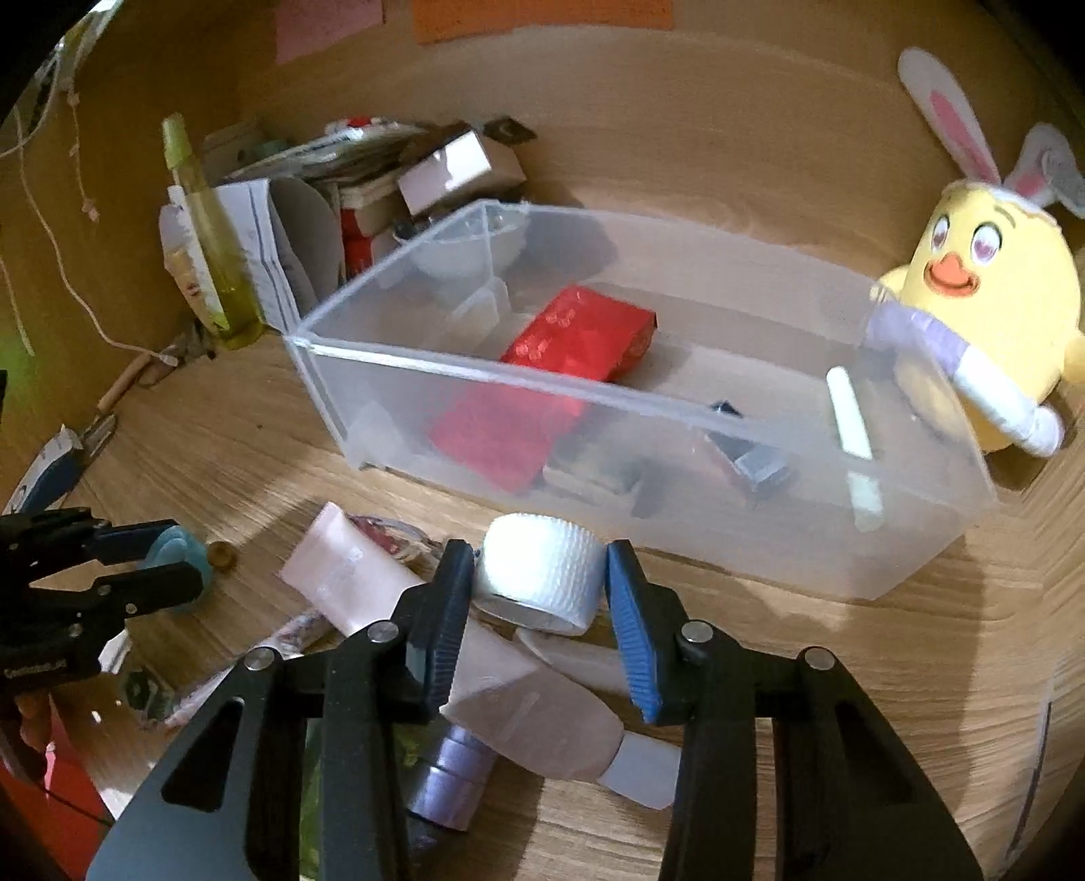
Q: What are the camera-frame x, y, z coordinates of the white gauze roll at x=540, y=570, in millimetres? The axes are x right, y down, z forward.
A: (2, 30, 103)
Q: Estimate the offset from the camera to the red packet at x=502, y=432 in millimetres, expressed along x right, y down, z forward.
A: (-10, -6, 133)
